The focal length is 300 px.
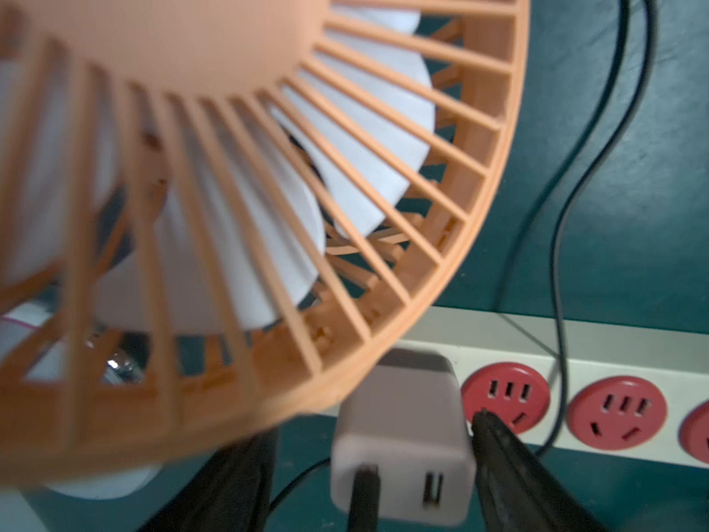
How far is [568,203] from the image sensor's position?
4.59 inches

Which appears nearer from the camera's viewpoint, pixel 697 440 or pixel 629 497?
pixel 697 440

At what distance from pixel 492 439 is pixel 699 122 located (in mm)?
131

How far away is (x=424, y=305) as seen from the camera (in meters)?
0.06

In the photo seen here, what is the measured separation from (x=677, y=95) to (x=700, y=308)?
8.9cm

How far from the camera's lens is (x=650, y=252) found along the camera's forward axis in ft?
0.39

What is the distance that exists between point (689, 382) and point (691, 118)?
0.306 feet

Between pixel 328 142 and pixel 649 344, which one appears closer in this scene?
pixel 328 142

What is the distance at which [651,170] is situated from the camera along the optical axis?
108 millimetres

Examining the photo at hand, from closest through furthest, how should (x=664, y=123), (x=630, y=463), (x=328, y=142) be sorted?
(x=328, y=142) → (x=664, y=123) → (x=630, y=463)

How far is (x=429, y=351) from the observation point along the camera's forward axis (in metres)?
0.12

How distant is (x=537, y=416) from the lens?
0.12m

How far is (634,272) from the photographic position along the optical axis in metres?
0.12

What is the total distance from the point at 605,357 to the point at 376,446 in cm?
10.0

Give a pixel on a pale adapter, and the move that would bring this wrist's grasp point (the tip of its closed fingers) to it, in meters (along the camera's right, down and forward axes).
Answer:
(400, 441), offset (0.006, -0.003, -0.014)

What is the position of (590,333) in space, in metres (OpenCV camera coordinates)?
(0.105, 0.028, 0.126)

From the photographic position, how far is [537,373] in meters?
0.12

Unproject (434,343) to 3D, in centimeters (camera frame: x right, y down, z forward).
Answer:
(3.3, 3.0, 12.1)
